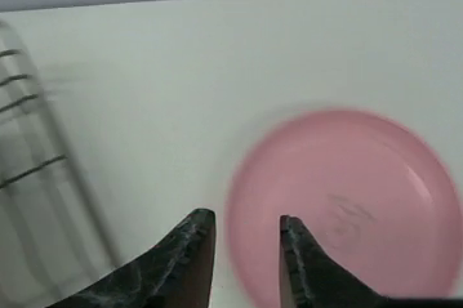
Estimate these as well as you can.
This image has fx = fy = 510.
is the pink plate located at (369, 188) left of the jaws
no
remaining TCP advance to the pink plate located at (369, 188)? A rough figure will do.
7 inches
